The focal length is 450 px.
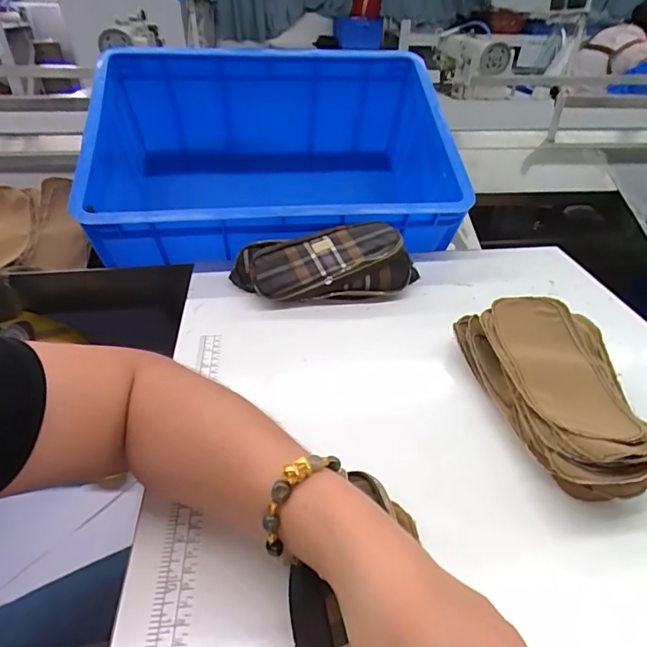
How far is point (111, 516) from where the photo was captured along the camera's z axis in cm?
69.1

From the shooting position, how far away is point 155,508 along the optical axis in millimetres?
320

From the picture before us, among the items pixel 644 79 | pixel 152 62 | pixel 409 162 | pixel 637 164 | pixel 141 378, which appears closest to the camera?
pixel 141 378

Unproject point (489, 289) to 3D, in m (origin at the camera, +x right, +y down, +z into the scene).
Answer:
(0.212, -0.044, 0.571)

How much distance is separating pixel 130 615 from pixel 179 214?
1.414 feet

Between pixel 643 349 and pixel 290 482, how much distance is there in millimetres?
476

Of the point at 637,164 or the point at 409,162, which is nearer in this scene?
the point at 409,162

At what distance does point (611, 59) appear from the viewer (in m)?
1.831

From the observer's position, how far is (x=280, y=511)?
0.238 metres

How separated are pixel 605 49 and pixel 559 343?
2.087m

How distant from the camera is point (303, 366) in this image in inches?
18.23

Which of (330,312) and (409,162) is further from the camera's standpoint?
(409,162)

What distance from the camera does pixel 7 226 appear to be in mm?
693

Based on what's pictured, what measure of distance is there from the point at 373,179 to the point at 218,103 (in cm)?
32.2

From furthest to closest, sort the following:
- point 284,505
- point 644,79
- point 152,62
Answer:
point 644,79 → point 152,62 → point 284,505

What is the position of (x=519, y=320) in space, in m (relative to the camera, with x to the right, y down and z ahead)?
(0.199, -0.003, 0.454)

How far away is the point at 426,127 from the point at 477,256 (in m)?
0.262

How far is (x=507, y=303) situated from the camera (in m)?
0.464

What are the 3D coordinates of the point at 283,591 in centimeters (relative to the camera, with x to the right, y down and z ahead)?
(-2.5, 16.6, 27.6)

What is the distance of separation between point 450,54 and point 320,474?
213.5 centimetres

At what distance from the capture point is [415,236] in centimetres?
63.2

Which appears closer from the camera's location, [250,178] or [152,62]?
[152,62]

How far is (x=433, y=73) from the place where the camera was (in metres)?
2.090
